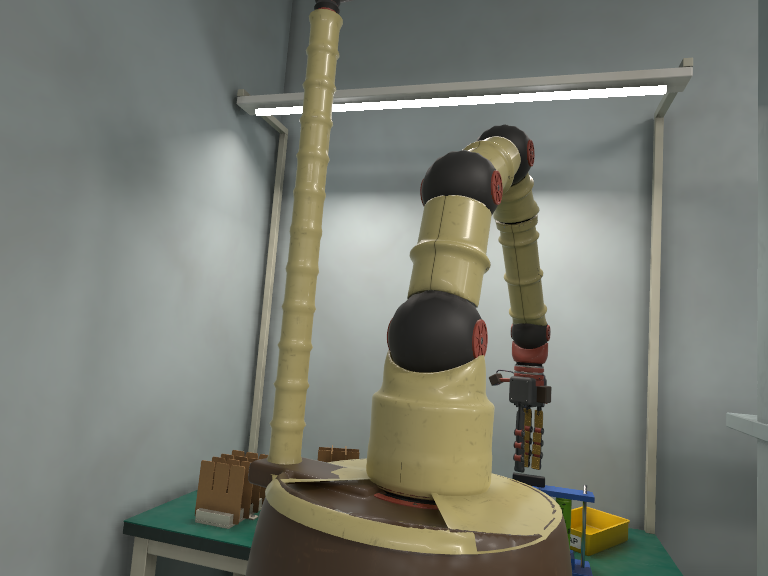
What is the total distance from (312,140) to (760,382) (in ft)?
2.947

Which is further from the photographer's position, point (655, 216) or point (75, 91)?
point (655, 216)

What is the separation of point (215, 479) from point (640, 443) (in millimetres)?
1130

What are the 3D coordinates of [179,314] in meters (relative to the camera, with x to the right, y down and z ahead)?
(-0.545, 0.071, 1.372)

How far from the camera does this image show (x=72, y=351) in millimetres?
1056

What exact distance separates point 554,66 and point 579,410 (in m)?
1.055

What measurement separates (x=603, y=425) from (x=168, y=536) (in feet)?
3.794

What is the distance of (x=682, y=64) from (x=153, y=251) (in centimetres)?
134.9

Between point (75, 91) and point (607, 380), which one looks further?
point (607, 380)

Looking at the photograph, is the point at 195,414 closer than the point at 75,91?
No

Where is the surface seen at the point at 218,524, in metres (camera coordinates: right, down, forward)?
(-0.382, 0.546, 1.189)

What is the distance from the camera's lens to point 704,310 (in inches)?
56.06

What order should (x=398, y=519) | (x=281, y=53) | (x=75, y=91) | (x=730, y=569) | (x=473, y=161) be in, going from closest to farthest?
(x=398, y=519) < (x=473, y=161) < (x=75, y=91) < (x=730, y=569) < (x=281, y=53)

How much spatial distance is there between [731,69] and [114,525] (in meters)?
2.018

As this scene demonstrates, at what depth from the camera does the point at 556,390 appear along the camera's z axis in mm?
1503

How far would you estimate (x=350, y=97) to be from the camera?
4.750 feet

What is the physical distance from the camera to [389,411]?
61.7cm

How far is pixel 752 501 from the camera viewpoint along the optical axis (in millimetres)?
1343

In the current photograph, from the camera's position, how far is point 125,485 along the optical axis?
1.213 m

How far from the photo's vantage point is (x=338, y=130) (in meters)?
1.793

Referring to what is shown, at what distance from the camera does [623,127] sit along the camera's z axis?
5.047 ft

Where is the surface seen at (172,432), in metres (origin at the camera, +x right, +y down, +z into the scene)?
(-0.561, 0.383, 1.366)

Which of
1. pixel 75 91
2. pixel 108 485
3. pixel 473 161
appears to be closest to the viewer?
pixel 473 161
